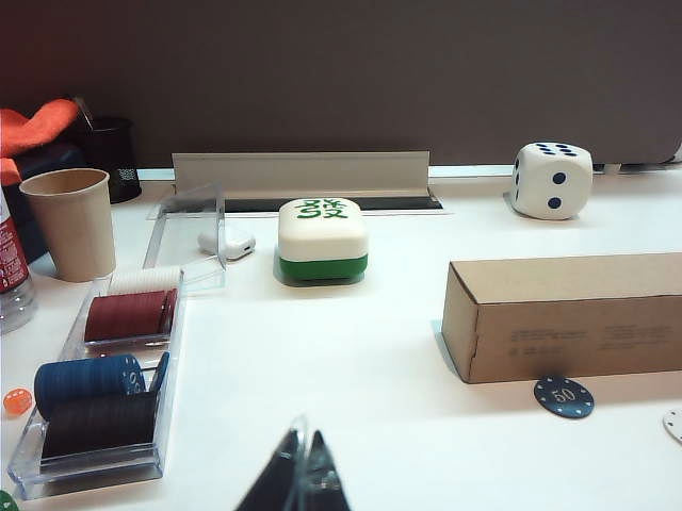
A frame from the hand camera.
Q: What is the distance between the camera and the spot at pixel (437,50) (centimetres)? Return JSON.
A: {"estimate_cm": 66.8}
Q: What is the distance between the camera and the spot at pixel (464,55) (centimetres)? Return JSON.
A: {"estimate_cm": 67.5}
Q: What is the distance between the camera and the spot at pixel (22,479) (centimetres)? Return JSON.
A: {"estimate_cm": 25.6}
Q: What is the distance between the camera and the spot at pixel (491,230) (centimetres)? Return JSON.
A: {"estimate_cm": 58.9}
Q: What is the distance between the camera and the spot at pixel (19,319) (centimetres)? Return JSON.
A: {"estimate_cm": 39.6}
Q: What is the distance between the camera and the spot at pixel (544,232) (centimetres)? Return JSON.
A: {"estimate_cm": 58.4}
